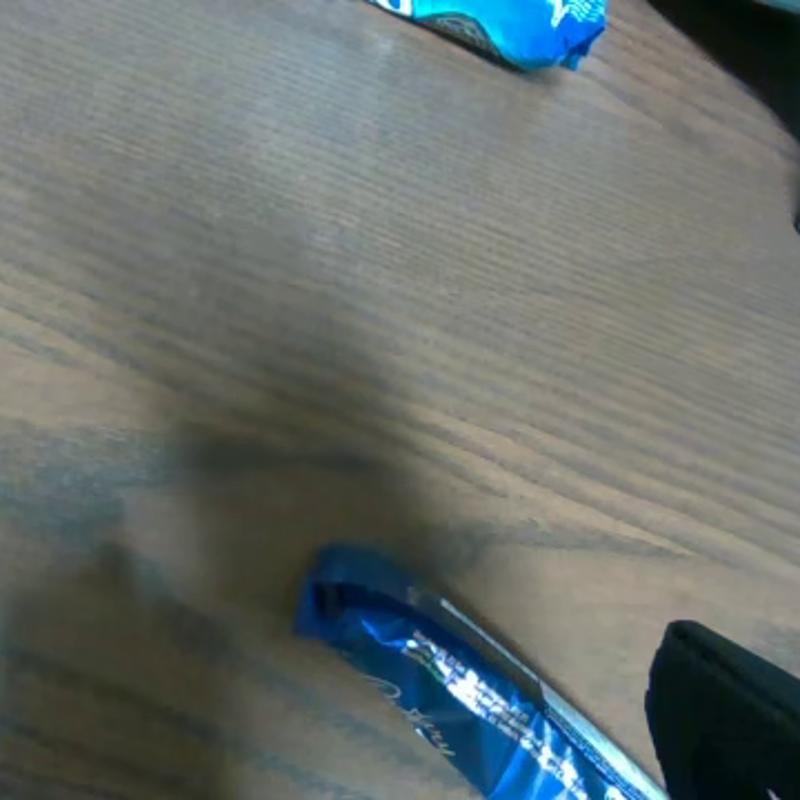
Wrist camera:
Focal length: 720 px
To line up on the blue-edged packet at (487, 712), the camera view shows the gripper should go down.
Relative to the gripper, the blue packet at (536, 34) is on the right.
The left-right offset of the blue-edged packet at (487, 712) with respect to the end effector is 0.043 metres to the right.
Projected onto the approach axis, the distance from the fingertips to the blue packet at (536, 34) comes to 0.236 metres.
To be aimed dead at the blue packet at (536, 34), I should move in my camera view up.
